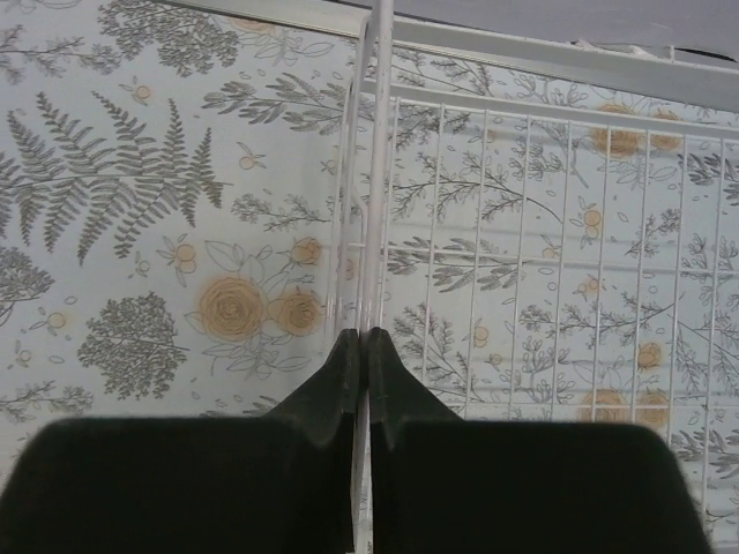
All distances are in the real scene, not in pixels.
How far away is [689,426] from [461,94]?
0.947ft

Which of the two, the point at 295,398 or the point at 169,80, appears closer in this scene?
the point at 295,398

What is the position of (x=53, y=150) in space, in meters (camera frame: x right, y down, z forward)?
(-0.185, -0.077, 0.262)

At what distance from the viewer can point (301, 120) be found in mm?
286

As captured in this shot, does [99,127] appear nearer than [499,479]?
No

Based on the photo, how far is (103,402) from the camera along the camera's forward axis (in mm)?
263

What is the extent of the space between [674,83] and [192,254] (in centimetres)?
36.5

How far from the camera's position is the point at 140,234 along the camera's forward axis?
0.881 feet

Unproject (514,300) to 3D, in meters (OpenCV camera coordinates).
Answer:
(0.098, 0.013, 0.306)

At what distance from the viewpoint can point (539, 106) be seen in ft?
1.024

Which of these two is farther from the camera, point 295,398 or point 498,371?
point 498,371

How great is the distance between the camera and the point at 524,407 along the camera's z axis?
306 millimetres

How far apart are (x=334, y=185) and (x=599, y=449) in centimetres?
26.9

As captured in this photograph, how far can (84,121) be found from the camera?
0.265m

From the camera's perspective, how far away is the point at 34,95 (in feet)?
0.855

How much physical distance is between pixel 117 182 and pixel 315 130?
0.123m

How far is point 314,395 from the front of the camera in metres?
0.090
